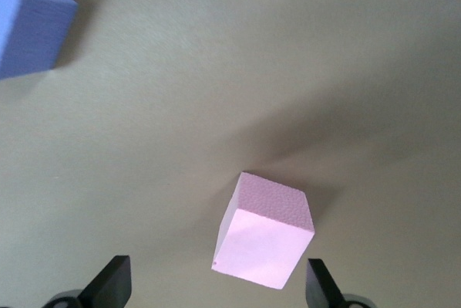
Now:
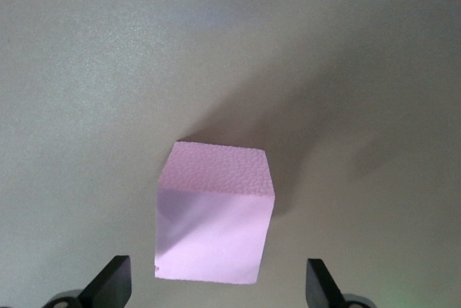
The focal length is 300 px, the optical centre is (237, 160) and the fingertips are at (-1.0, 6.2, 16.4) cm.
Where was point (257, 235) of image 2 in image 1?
[294, 255]
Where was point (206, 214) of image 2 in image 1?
[264, 234]
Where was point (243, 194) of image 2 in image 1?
[294, 225]
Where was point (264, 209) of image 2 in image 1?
[305, 239]
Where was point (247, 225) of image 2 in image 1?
[289, 247]
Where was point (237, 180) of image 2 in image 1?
[288, 214]
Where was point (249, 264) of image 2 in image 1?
[282, 274]
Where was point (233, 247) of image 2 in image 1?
[275, 260]
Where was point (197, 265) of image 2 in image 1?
[245, 267]
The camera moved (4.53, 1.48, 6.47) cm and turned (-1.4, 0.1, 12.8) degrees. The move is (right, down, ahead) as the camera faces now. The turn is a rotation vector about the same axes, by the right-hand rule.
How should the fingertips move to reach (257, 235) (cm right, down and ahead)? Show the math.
Same point in image 1: (294, 255)
Lens distortion: small
Corrected for the turn = (294, 255) rotated by (1.4, -0.1, -12.8) degrees = (312, 232)
Shift in x = 312 - 257 = 55 px
Pixels from centre = 312 - 237 = 75 px
Depth = (focal length · move right - pixels from centre · move ahead) / shift = (300 · 4.53 - 75 · 6.47) / 55 = (1359 - 485.25) / 55 = 873.75 / 55 = 15.9 cm
Right of the camera = (x - centre x) · depth / focal length = (257 - 237) · 15.9 / 300 = 1.1 cm
Down from the camera = (y - centre y) · depth / focal length = (235 - 160) · 15.9 / 300 = 4.0 cm
Offset = (right, down, depth) - fingertips = (1.1, 4.0, 15.9) - (-1.0, 6.2, 16.4) = (2.1, -2.2, -0.5) cm
Between the fingers? no
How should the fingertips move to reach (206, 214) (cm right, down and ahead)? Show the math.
Same point in image 1: (264, 234)
Lens distortion: small
Corrected for the turn = (264, 234) rotated by (1.4, -0.1, -12.8) degrees = (278, 219)
Shift in x = 278 - 206 = 72 px
Pixels from centre = 278 - 237 = 41 px
Depth = (focal length · move right - pixels from centre · move ahead) / shift = (300 · 4.53 - 41 · 6.47) / 72 = (1359 - 265.27) / 72 = 1093.73 / 72 = 15.2 cm
Right of the camera = (x - centre x) · depth / focal length = (206 - 237) · 15.2 / 300 = -1.6 cm
Down from the camera = (y - centre y) · depth / focal length = (214 - 160) · 15.2 / 300 = 2.7 cm
Offset = (right, down, depth) - fingertips = (-1.6, 2.7, 15.2) - (-1.0, 6.2, 16.4) = (-0.6, -3.5, -1.2) cm
Between the fingers? no
